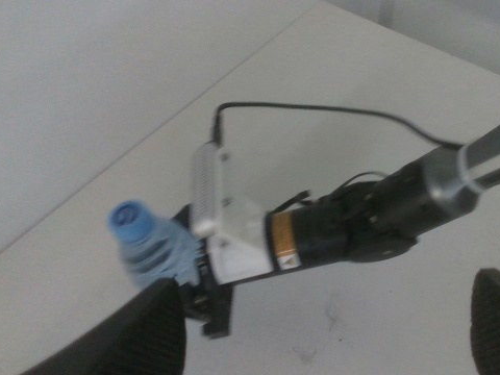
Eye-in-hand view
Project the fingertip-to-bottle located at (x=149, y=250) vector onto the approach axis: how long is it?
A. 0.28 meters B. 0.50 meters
A

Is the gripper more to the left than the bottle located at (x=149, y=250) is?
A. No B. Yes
A

